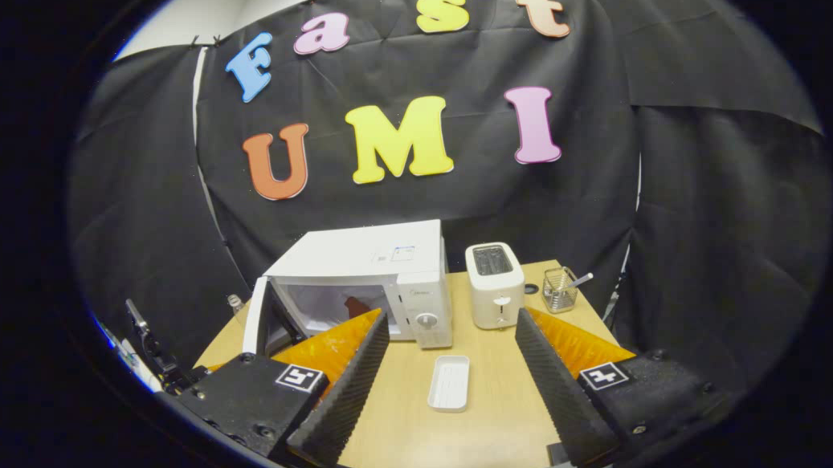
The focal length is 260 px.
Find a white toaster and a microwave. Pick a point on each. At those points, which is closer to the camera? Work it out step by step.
White toaster: at (496, 284), depth ~ 54.7 cm
Microwave: at (375, 280), depth ~ 47.9 cm
Comparison: 47.9 < 54.7
Closer: microwave
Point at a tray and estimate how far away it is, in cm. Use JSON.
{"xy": [449, 382], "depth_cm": 42.5}
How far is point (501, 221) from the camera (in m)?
0.930
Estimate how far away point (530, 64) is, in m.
0.725
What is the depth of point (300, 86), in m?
0.741
